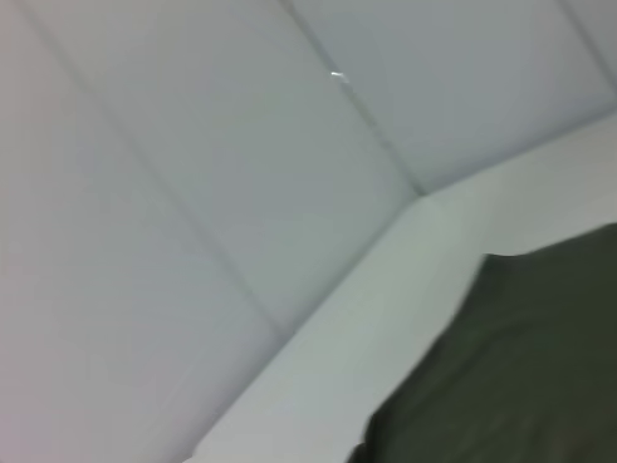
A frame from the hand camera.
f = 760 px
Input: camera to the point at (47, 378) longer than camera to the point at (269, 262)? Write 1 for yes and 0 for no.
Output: 0
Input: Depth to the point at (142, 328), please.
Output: ~36.6 inches
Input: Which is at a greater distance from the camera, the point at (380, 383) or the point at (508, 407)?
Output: the point at (380, 383)
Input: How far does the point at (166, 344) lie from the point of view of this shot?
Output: ~37.2 inches
